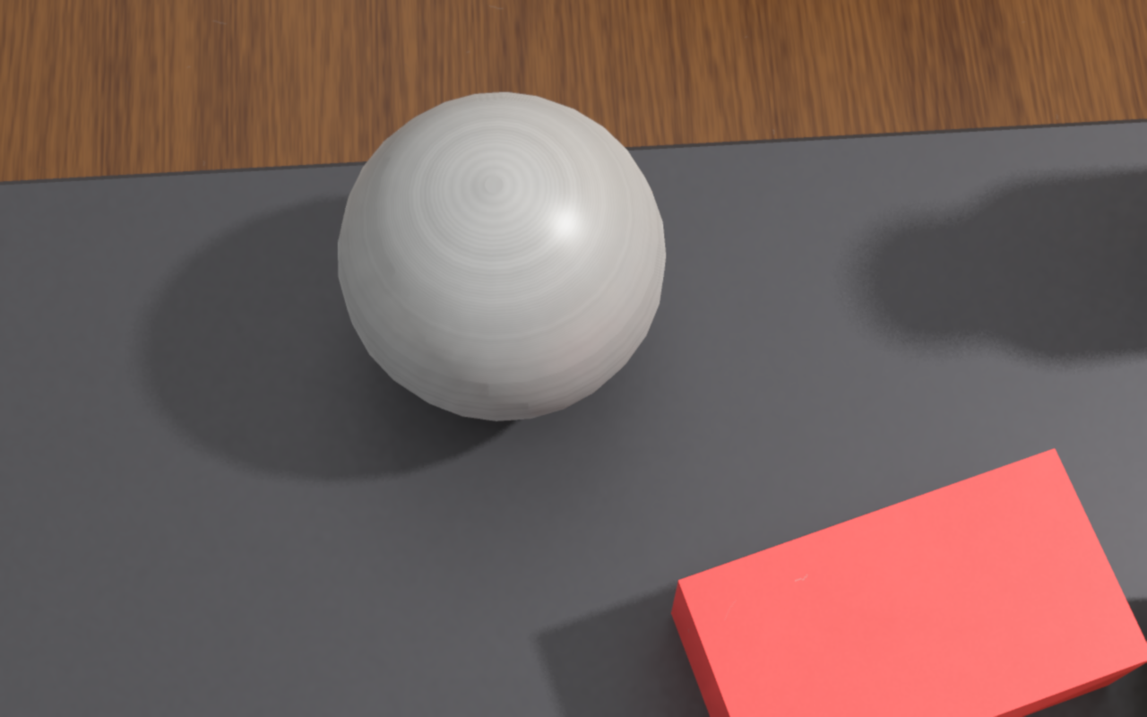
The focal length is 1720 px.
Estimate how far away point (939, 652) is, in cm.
32.6
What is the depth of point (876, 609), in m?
0.329
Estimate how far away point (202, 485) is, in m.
0.370
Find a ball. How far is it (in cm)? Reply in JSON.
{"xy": [501, 256], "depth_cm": 31.9}
